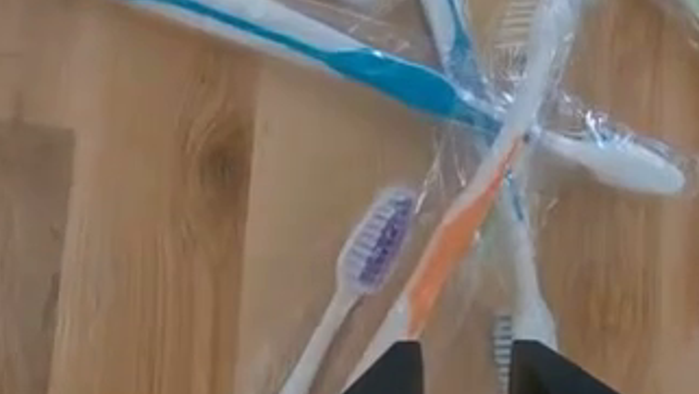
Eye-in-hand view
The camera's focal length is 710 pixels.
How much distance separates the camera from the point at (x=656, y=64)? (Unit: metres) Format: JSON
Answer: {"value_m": 0.230}
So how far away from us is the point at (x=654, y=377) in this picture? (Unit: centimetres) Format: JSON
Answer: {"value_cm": 21.3}
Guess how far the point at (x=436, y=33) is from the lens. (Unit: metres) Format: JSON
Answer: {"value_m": 0.206}
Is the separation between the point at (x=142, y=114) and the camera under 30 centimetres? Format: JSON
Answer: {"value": true}
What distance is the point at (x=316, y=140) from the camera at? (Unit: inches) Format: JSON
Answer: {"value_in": 7.7}
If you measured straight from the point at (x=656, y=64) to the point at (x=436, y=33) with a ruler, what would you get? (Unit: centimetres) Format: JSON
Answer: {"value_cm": 8.1}
